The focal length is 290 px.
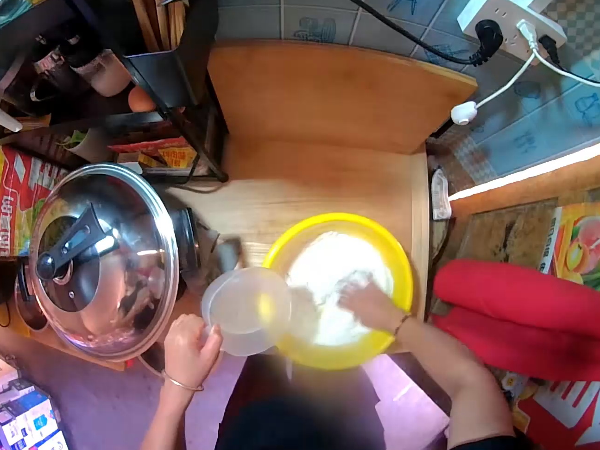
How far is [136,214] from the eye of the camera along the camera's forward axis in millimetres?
426

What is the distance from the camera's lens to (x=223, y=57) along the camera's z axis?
0.36 meters

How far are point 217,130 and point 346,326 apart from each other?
20.38 inches

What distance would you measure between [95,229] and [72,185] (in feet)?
0.71

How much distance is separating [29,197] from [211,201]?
425mm

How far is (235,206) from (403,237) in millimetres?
402

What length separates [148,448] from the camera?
0.26m

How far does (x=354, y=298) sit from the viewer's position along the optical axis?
0.56 m

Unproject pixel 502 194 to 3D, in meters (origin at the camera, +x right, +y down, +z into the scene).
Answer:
(0.564, -0.087, 0.642)

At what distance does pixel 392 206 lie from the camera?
26.23 inches

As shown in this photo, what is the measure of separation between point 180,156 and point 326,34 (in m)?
0.34

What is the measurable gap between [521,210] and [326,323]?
551mm

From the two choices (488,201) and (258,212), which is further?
(488,201)

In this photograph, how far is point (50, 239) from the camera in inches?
14.21

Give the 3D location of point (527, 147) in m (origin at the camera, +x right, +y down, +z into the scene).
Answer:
(0.499, -0.170, 0.459)

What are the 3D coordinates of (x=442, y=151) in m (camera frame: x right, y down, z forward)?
(0.411, -0.210, 0.731)

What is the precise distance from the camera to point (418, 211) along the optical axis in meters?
0.66

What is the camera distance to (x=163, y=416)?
27.5cm

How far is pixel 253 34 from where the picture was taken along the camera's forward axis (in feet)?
1.09
